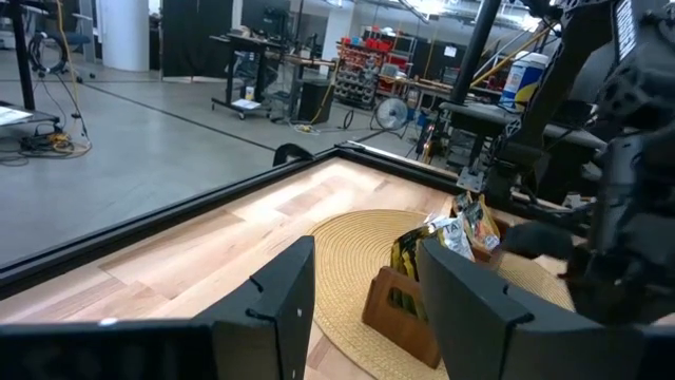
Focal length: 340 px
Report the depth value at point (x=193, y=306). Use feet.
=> Roughly 0.9 ft.
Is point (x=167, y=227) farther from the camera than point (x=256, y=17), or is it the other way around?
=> Point (x=256, y=17) is farther.
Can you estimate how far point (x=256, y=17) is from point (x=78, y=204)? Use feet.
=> Estimated: 9.1 ft.
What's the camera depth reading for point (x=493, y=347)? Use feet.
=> Roughly 0.2 ft.
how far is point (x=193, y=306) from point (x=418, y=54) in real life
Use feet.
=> I get 12.5 ft.
